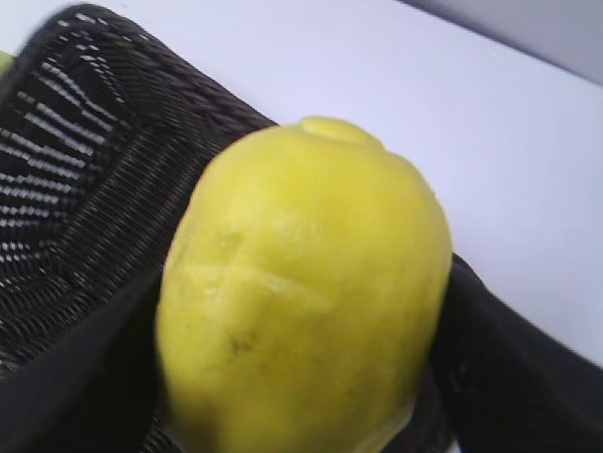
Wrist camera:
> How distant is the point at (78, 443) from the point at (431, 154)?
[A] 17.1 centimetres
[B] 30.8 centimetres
B
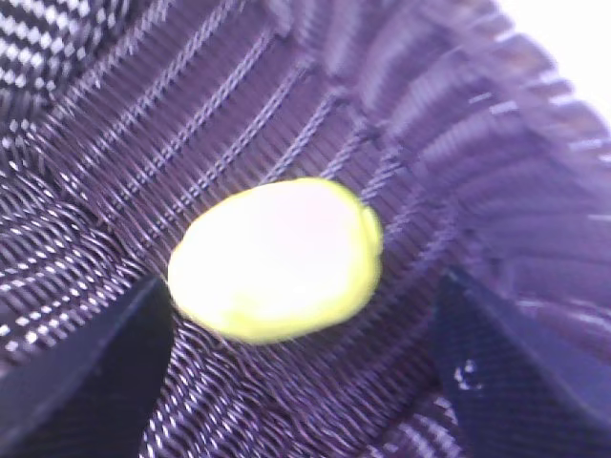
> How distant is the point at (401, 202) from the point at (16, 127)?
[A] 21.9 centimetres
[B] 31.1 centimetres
A
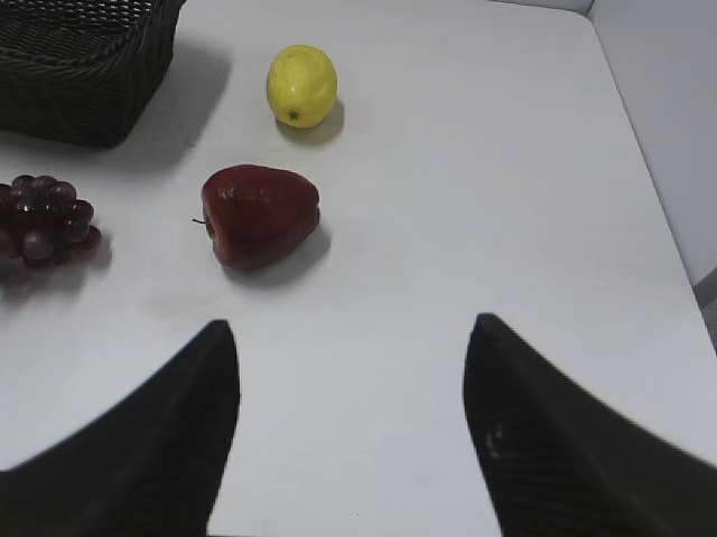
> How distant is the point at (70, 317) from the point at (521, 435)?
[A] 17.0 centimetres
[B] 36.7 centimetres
B
